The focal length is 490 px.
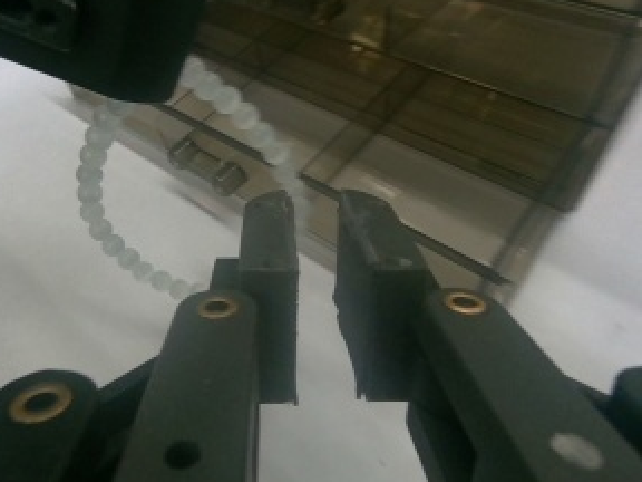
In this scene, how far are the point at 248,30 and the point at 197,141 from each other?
0.264 ft

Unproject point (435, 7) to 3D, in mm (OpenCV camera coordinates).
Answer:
(37, -75, 159)

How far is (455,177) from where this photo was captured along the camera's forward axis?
193mm

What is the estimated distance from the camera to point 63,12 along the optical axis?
7.1cm

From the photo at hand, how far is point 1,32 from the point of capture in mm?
72

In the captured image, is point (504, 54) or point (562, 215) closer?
point (504, 54)

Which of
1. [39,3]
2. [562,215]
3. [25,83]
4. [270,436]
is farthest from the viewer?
[25,83]

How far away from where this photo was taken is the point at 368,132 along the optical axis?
208 mm

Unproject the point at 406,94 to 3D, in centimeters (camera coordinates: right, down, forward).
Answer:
(3.6, -6.2, 20.9)

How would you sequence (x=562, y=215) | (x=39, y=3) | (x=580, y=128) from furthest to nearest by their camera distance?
1. (x=562, y=215)
2. (x=580, y=128)
3. (x=39, y=3)

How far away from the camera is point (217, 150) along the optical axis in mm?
178

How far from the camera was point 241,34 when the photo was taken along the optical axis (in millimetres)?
239

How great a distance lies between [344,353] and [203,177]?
0.275 feet

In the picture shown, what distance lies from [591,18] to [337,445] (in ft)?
0.442

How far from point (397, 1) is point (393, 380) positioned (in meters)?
0.134

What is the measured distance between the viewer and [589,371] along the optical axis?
0.482 feet

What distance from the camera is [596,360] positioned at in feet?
0.489

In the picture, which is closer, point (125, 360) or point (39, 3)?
point (39, 3)

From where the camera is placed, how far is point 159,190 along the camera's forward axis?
19.7cm

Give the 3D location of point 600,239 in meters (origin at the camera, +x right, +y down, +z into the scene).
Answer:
(0.096, 0.000, 0.175)

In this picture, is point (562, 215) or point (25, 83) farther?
point (25, 83)

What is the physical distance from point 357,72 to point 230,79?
0.066 metres

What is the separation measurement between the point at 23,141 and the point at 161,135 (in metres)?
0.079
